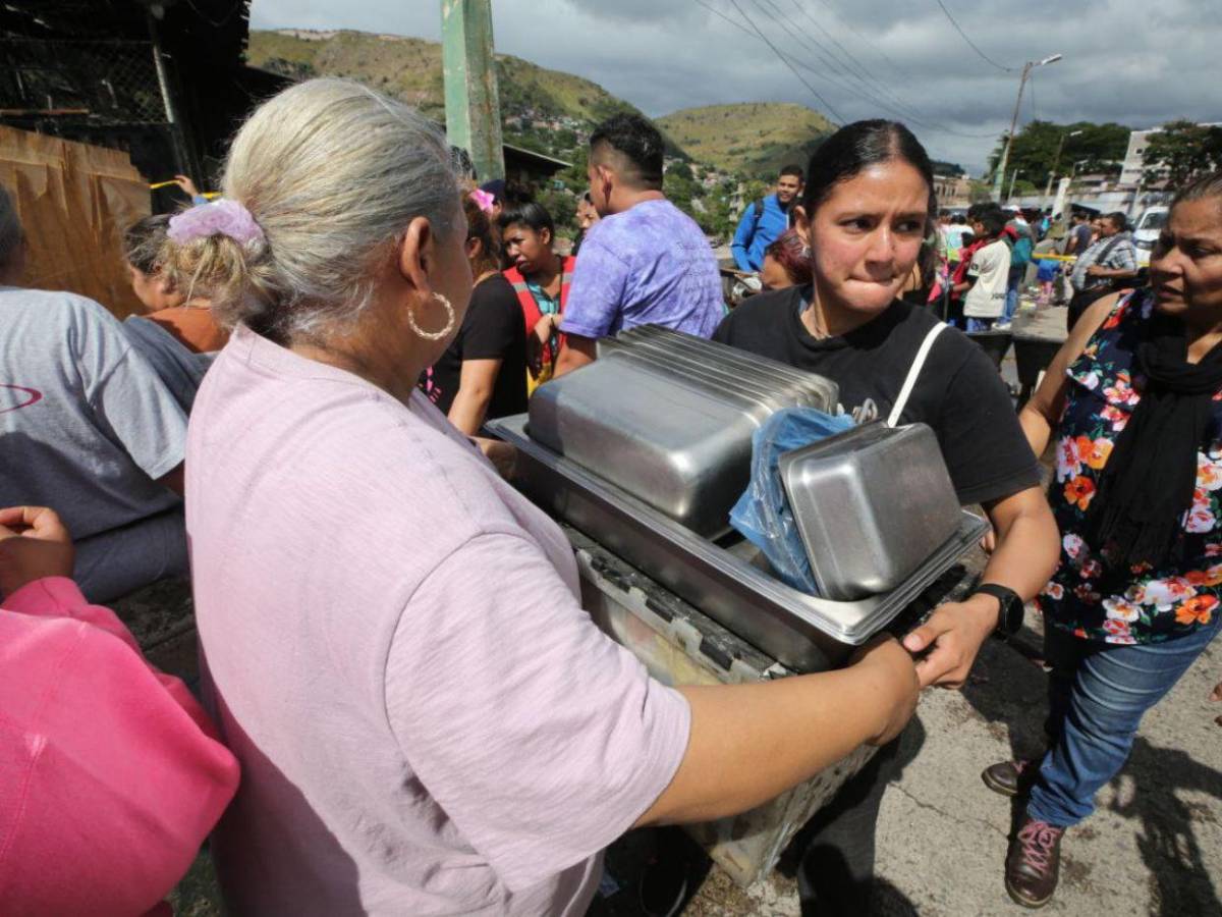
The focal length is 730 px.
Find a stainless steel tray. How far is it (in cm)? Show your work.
Pixel: (719, 564)
Edges: (488, 426), (880, 628)
Span in the image = sqrt((880 - 488)**2 + (628 - 426)**2) = 441 px
Real span ~ 50.7 cm
Distance = focal length * real span / span in the image = 730 * 50.7 / 441 = 83.9 cm
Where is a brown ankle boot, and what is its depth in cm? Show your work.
Pixel: (1034, 863)
Edges: (1026, 906), (1040, 821)
Span in the image = sqrt((1040 - 1026)**2 + (906 - 821)**2) = 86 px
Real span ~ 17.8 cm
Distance = focal length * real span / span in the image = 730 * 17.8 / 86 = 151.1 cm
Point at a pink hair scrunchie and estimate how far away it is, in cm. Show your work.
Pixel: (214, 222)
Edges: (170, 224), (257, 222)
Span in the image = sqrt((257 - 170)**2 + (224 - 222)**2) = 87 px
Real span ~ 8.4 cm
Distance = focal length * real span / span in the image = 730 * 8.4 / 87 = 70.5 cm
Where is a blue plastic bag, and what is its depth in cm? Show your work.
Pixel: (771, 495)
Edges: (776, 571), (790, 408)
Span in the image = sqrt((790 - 776)**2 + (571 - 408)**2) = 164 px
Real span ~ 18.6 cm
Distance = focal length * real span / span in the image = 730 * 18.6 / 164 = 82.8 cm
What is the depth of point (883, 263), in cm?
107.3
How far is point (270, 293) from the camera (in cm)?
72.1
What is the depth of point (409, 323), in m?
0.756
